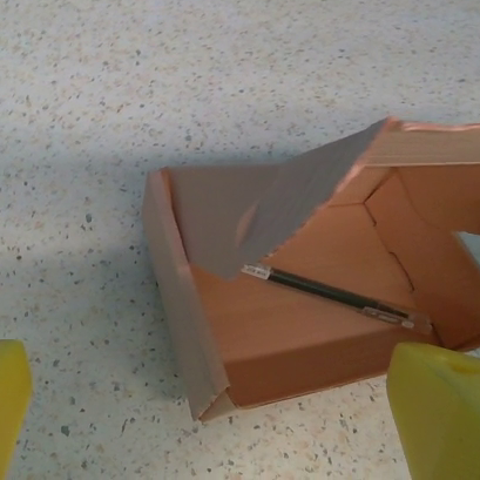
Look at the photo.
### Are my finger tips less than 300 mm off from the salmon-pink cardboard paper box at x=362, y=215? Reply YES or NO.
YES

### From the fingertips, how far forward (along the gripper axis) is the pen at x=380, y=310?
Around 12.6 cm

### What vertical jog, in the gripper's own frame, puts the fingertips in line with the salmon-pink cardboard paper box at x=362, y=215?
6.6 cm down

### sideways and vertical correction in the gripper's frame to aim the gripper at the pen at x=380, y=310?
9.3 cm right; 9.4 cm down

